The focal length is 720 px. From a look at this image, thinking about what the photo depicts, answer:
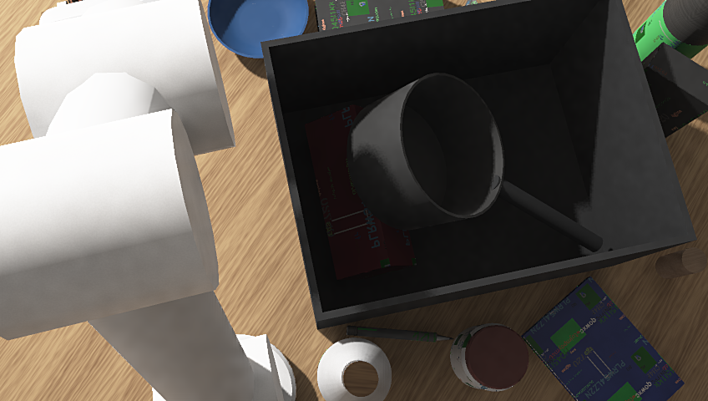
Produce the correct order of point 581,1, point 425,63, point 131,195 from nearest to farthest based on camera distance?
point 131,195 < point 581,1 < point 425,63

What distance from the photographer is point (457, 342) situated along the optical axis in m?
0.885

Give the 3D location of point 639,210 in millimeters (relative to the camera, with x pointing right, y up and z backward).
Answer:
(332, -12, -838)

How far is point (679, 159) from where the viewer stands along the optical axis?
0.994 meters

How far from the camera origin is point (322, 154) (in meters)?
0.896

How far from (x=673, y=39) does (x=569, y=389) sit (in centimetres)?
45.0

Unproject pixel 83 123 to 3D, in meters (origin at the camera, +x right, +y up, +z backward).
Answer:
(-0.150, 0.043, -0.399)

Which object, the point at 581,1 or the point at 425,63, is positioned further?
the point at 425,63

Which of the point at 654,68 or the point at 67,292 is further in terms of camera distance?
the point at 654,68

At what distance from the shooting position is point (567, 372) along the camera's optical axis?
2.993ft

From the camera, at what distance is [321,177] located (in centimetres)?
89.4

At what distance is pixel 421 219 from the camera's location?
0.816m

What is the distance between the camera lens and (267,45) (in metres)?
0.765

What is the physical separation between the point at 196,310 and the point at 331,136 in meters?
0.448

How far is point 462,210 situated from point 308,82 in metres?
0.245

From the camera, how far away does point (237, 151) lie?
0.966 m

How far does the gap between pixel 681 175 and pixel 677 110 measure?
14.7 centimetres

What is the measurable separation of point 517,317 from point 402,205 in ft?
0.835

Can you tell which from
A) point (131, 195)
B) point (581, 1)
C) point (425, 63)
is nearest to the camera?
point (131, 195)

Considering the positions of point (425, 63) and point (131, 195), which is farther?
point (425, 63)

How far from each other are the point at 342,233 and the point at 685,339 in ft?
1.556

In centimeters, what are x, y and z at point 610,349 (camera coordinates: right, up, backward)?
(32.9, -19.1, -92.1)

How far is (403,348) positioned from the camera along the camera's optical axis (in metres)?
0.921
